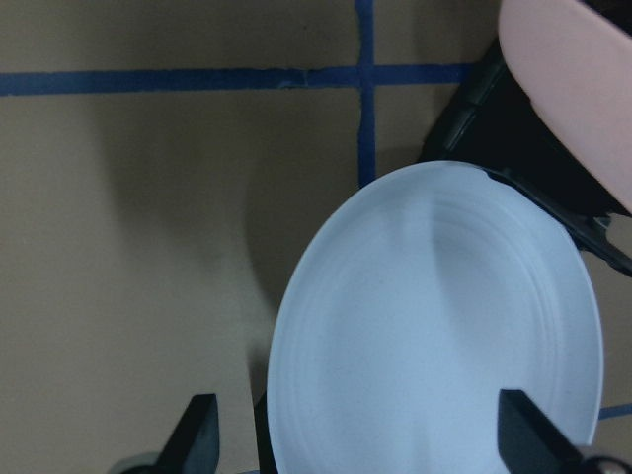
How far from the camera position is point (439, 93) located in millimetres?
246

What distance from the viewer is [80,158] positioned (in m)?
0.219

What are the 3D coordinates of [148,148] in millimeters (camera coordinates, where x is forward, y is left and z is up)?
(224, 83, 44)

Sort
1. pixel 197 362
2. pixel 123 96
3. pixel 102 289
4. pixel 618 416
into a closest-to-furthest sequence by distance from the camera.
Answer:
pixel 123 96
pixel 102 289
pixel 197 362
pixel 618 416

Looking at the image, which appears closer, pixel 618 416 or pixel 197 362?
pixel 197 362

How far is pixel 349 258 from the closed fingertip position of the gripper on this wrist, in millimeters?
81

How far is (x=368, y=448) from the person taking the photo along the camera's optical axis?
248 mm

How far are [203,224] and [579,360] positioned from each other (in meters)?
0.223

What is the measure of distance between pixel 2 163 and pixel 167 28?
0.327 ft

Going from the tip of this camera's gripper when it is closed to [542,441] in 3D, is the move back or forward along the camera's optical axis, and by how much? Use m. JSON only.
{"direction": "back", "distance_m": 0.045}

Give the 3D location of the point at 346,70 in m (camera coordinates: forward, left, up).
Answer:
(0.234, -0.014, 0.086)

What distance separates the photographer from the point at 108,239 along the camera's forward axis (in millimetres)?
231

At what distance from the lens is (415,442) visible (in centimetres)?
26.1

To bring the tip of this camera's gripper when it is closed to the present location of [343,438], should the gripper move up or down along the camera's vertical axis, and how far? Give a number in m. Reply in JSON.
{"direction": "down", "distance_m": 0.047}

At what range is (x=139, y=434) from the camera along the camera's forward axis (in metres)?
0.262

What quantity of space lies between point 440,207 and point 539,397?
0.130m

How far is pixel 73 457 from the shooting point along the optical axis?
0.257 meters

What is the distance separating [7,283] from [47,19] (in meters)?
0.127

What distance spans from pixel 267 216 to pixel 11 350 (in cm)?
14.8

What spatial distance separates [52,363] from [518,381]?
26.0cm

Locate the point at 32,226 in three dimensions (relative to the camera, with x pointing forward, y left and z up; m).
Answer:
(0.223, 0.140, 0.006)

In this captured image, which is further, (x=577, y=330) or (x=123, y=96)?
(x=577, y=330)

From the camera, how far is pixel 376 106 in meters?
0.241

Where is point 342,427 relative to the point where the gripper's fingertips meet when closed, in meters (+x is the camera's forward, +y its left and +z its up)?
(0.079, 0.000, -0.041)

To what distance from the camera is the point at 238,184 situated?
0.778 feet

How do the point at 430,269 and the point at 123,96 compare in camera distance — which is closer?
the point at 123,96

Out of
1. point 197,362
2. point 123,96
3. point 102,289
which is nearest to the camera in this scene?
point 123,96
